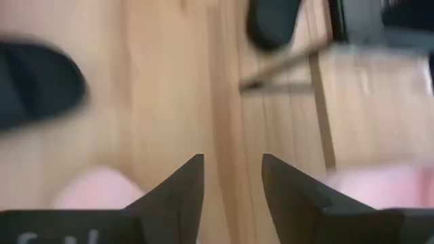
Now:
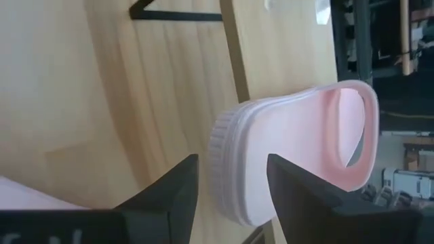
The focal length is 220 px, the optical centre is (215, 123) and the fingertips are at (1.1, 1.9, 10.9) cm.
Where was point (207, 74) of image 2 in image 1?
[296, 135]
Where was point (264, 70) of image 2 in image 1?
[353, 143]
